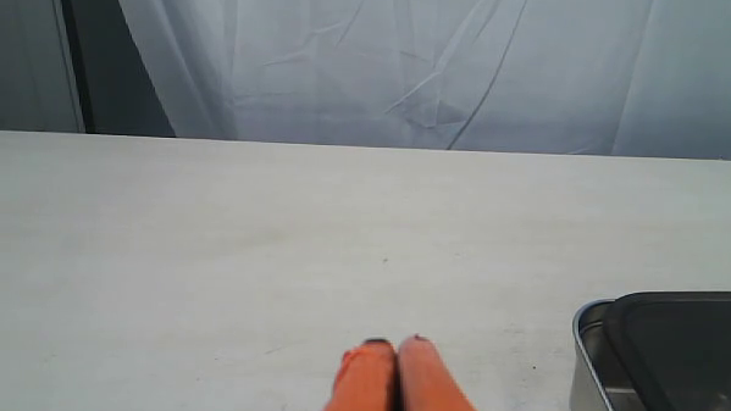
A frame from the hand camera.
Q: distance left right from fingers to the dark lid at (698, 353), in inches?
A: 7.2 inches right.
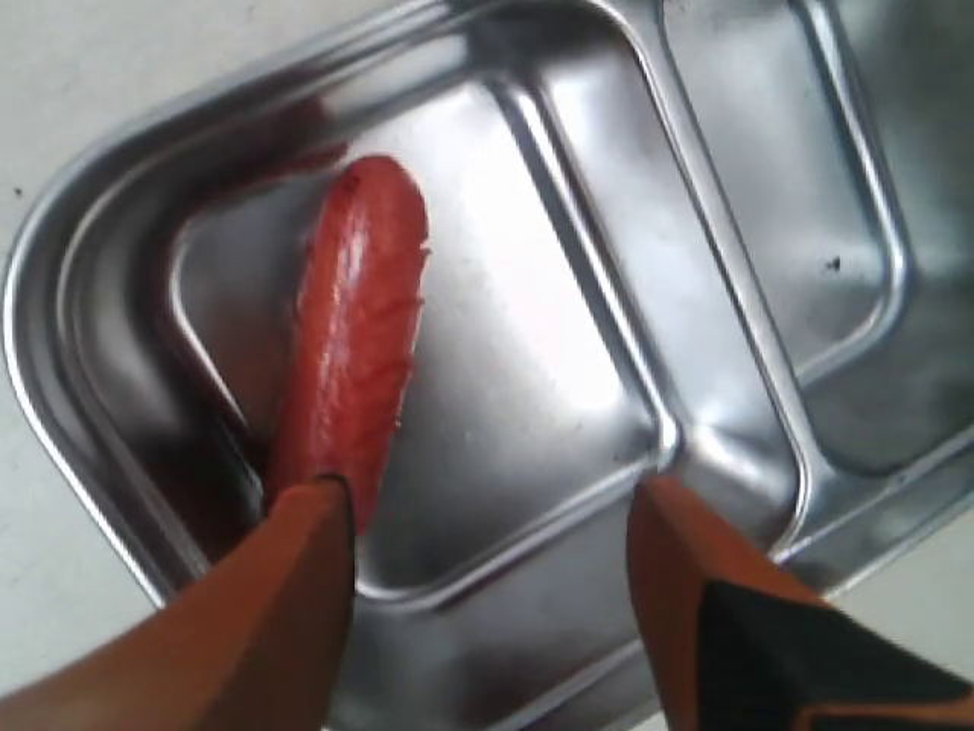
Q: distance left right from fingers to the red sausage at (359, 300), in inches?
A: 1.1 inches left.
